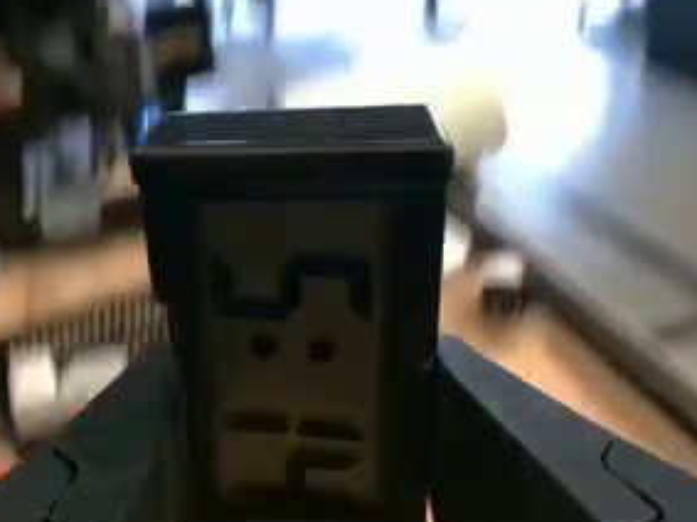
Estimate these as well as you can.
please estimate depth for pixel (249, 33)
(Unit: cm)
377.4cm
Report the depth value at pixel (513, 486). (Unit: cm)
7.7cm
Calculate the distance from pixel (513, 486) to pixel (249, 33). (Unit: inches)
153.1in
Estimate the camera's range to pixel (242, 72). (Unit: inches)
135.3in
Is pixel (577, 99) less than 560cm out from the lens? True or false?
true
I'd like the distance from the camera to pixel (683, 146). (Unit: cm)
284.9cm
